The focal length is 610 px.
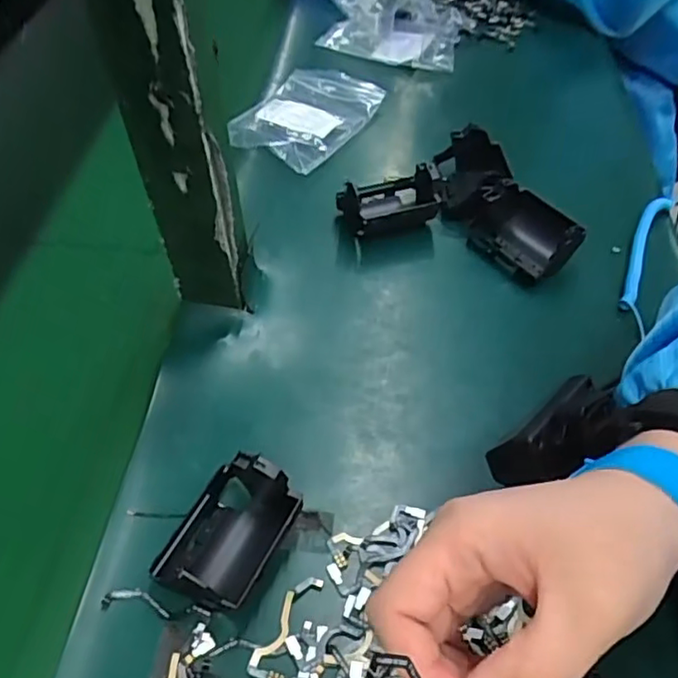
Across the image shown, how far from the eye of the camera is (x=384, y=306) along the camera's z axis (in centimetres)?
42.8

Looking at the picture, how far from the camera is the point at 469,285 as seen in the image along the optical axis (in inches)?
17.70

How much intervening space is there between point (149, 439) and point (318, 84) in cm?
42.7

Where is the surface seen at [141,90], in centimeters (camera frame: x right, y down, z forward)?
(-9.4, -11.7, 30.5)

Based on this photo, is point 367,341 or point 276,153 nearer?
point 367,341

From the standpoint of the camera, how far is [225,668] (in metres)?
0.27

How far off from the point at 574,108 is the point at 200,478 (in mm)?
690

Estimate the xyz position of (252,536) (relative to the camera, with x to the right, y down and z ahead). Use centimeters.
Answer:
(-4.5, 10.3, 30.9)

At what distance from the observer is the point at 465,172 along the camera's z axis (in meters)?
0.53

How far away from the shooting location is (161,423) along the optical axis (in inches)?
14.07

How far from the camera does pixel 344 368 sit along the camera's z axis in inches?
15.48

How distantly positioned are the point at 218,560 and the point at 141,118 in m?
0.22

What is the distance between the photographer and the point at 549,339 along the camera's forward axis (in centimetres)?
41.9

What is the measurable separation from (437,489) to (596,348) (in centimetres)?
16.3

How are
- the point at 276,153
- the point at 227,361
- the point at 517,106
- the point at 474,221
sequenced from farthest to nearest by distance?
the point at 517,106, the point at 276,153, the point at 474,221, the point at 227,361

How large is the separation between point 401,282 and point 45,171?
0.32 metres

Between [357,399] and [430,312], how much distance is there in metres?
0.10

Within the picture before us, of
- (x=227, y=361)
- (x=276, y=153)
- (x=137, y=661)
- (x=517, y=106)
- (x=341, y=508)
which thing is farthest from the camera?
(x=517, y=106)

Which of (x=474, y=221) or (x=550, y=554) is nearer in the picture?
(x=550, y=554)

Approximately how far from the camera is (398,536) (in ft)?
1.03

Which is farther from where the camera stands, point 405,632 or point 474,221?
point 474,221

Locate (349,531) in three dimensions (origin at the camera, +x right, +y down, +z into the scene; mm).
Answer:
(6, 103, 319)

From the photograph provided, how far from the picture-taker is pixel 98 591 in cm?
29.3
